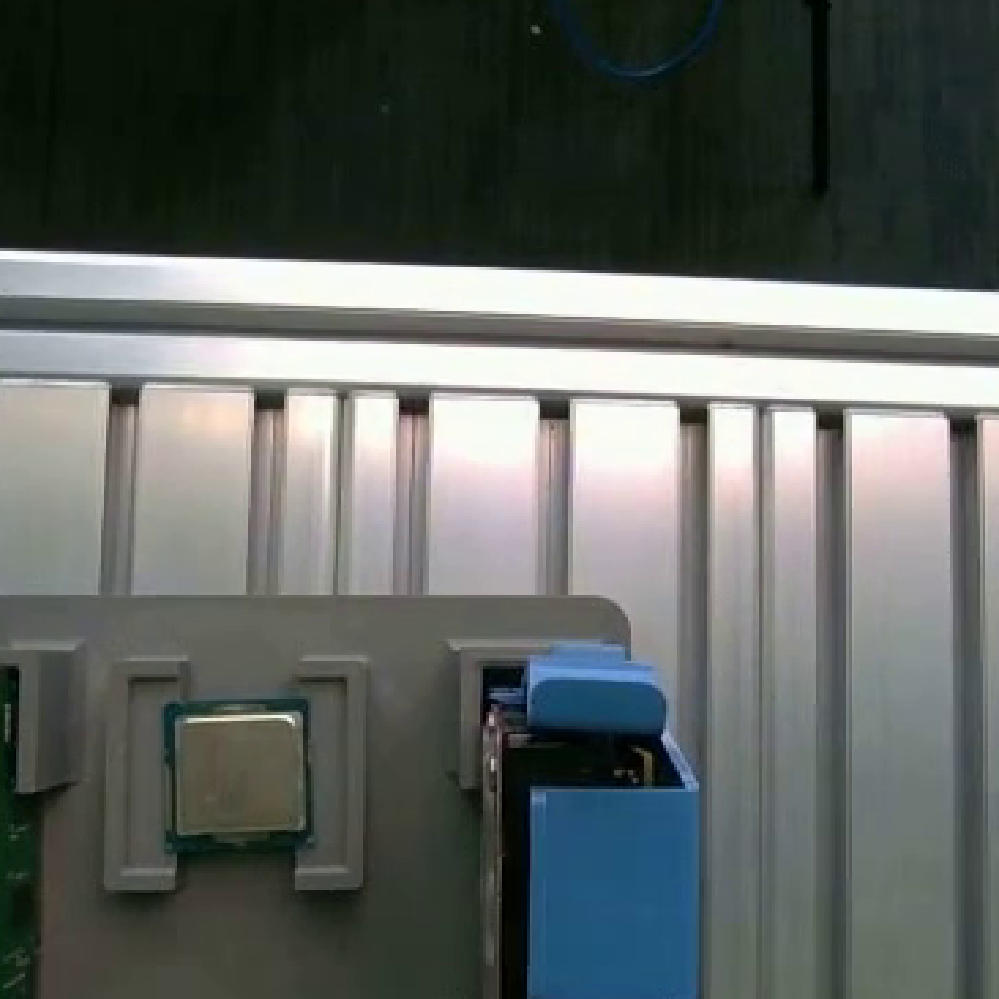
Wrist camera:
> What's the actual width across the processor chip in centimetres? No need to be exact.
3 cm
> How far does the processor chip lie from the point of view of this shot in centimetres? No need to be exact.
27 cm
